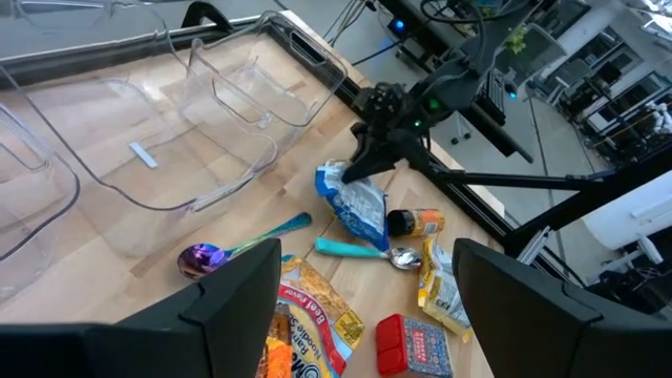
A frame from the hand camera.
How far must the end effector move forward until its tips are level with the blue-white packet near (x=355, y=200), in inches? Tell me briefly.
14.2 in forward.
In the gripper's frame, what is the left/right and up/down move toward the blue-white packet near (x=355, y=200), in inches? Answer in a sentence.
It's 0.5 in right and 4.8 in down.
